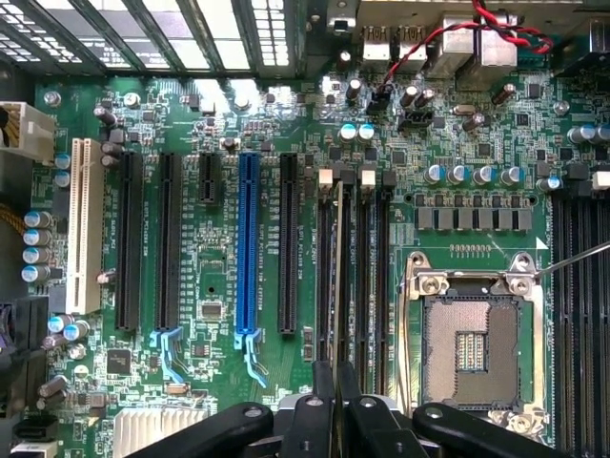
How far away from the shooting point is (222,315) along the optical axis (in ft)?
0.64

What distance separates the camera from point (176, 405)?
0.628 feet

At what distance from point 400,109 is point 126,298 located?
17.2 centimetres

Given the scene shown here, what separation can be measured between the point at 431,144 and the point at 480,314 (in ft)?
0.30

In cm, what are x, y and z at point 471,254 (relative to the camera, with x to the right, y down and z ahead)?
(8.8, 1.1, 19.6)

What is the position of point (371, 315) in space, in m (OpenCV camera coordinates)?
(0.035, 0.042, 0.194)

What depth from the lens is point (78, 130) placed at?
197 mm

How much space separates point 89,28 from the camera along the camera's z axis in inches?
6.18

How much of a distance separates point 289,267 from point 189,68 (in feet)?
0.38

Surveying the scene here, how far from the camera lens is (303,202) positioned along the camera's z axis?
19.7 centimetres

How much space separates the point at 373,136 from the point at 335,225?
0.169 feet

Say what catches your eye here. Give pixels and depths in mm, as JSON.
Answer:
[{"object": "CPU socket", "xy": [473, 343], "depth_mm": 194}]

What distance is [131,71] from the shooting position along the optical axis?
0.19m

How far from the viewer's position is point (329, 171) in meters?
0.18

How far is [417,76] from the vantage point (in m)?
0.20
